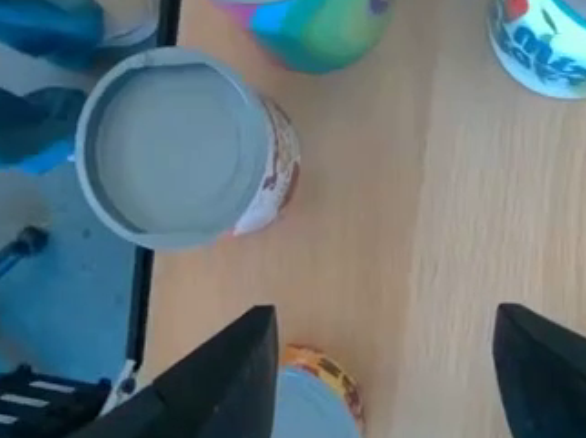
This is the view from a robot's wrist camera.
Is the grey-topped can at <175, 153> the wrong answer to 'which is more to the left in this image, the grey-topped can at <175, 153> or the orange-labelled can at <313, 437>?'
Format: JSON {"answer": "no"}
Fill the blank with left or right so the sentence is correct for the camera view: 'The gripper is not to the ___ of the grey-topped can at <175, 153>.'
Format: JSON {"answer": "left"}
